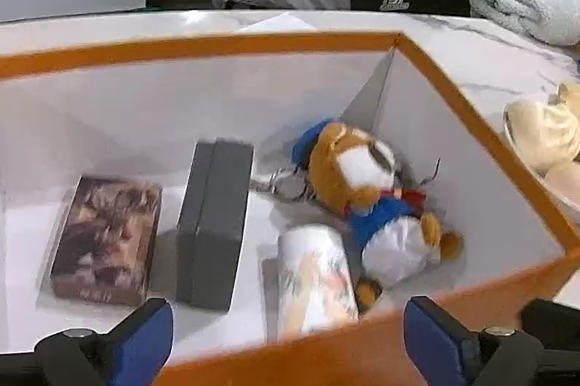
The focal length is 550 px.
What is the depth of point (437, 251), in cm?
33.1
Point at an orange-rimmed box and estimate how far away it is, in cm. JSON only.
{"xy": [116, 110], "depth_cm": 33.8}
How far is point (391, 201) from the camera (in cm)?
33.9
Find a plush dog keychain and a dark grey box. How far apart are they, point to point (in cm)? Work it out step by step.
Plush dog keychain: at (354, 175), depth ≈ 34.5 cm
Dark grey box: at (212, 211), depth ≈ 27.9 cm
Gap across the image ≈ 8.3 cm
Depth gap = 34.5 − 27.9 = 6.6 cm
Total distance = √(gap across the image² + depth gap²) = √(8.3² + 6.6²) = 10.6 cm
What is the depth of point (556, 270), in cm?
23.8
